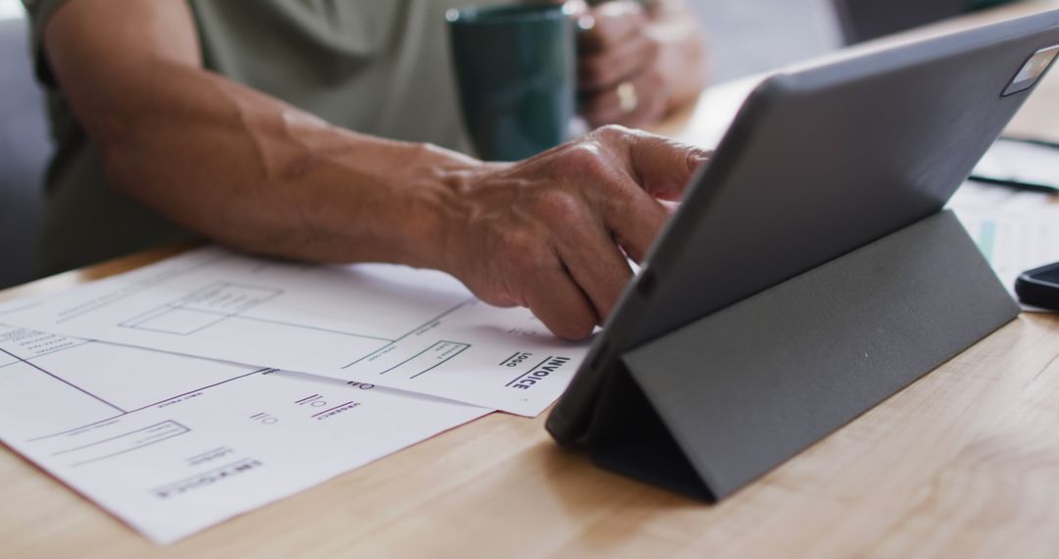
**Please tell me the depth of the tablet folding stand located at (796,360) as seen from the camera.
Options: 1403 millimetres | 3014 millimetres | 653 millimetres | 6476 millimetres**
653 millimetres

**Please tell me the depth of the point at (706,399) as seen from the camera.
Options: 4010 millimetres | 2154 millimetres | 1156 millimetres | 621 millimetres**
621 millimetres

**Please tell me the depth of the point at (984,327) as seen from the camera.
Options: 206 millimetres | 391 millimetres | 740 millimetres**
740 millimetres

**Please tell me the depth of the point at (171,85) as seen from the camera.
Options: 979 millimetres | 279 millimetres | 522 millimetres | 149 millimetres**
979 millimetres

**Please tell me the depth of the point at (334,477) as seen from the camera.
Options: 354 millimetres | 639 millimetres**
639 millimetres

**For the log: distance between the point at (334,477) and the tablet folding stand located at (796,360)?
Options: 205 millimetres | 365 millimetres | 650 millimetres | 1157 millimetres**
205 millimetres

